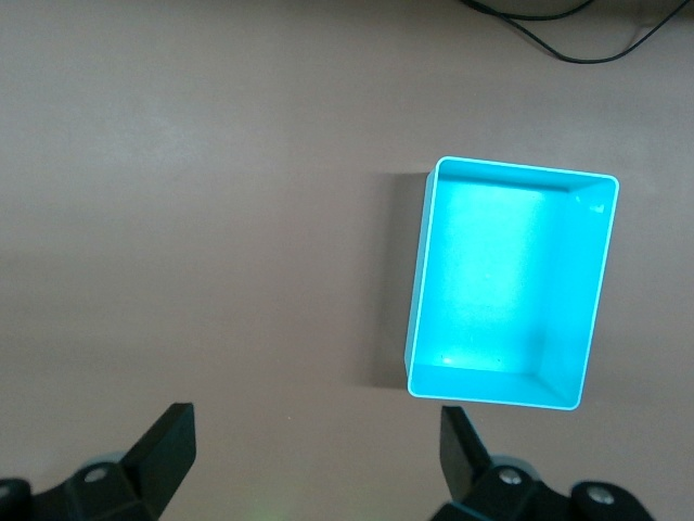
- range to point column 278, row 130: 24.4 in.
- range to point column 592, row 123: 24.7 in.
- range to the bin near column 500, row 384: 24.6 in.
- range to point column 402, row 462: 27.1 in.
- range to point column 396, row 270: 25.6 in.
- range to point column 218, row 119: 24.3 in.
